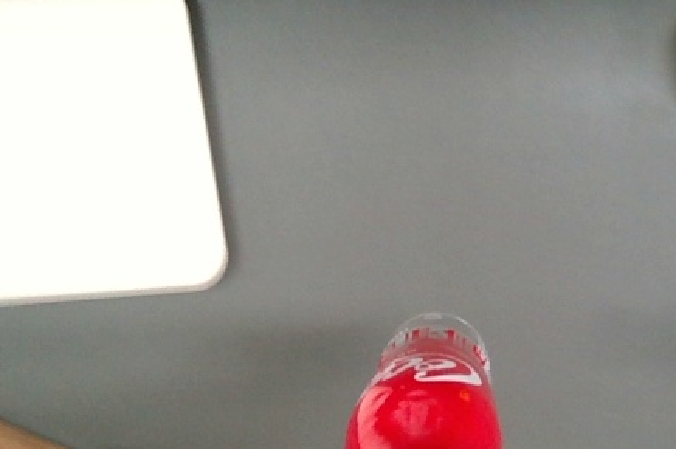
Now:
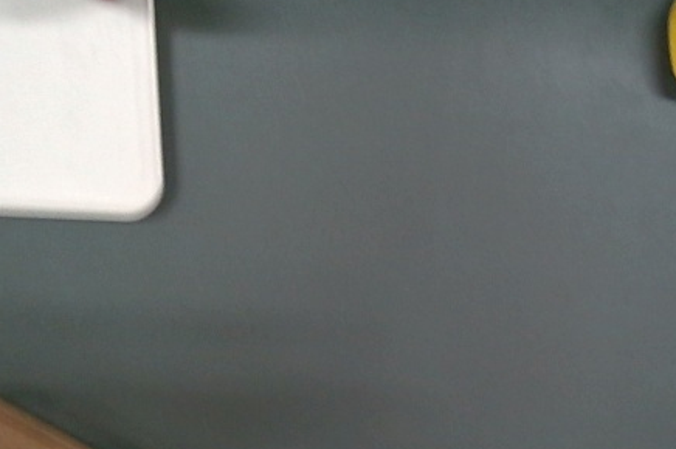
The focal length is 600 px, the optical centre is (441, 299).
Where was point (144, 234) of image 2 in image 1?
[214, 299]
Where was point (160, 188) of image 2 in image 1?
[225, 259]
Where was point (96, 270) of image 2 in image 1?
[172, 336]
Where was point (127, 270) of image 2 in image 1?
[200, 333]
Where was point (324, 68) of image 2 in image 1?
[362, 125]
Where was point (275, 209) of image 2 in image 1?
[330, 262]
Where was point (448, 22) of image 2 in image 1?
[475, 66]
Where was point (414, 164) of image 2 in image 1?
[457, 204]
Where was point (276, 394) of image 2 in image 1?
hidden
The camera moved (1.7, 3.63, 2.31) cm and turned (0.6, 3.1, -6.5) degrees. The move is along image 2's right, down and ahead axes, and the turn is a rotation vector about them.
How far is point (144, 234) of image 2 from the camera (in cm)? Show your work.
In image 1: (214, 299)
Lens distortion: small
Without the rotation = (214, 299) rotated by (-0.6, -3.1, 6.5) degrees = (177, 277)
Disparity in y = 277 - 234 = 43 px
Pixels from centre = 277 - 299 = -22 px
Depth = (focal length · move down - pixels from centre · move ahead) / disparity = (600 · 3.63 - (-22) · 2.31) / 43 = (2178 - (-50.82)) / 43 = 2228.82 / 43 = 51.8 cm
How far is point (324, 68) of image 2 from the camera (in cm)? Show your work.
In image 1: (362, 125)
Lens distortion: small
Without the rotation = (362, 125) rotated by (-0.6, -3.1, 6.5) degrees = (349, 121)
Disparity in y = 121 - 68 = 53 px
Pixels from centre = 121 - 299 = -178 px
Depth = (focal length · move down - pixels from centre · move ahead) / disparity = (600 · 3.63 - (-178) · 2.31) / 53 = (2178 - (-411.18)) / 53 = 2589.18 / 53 = 48.9 cm
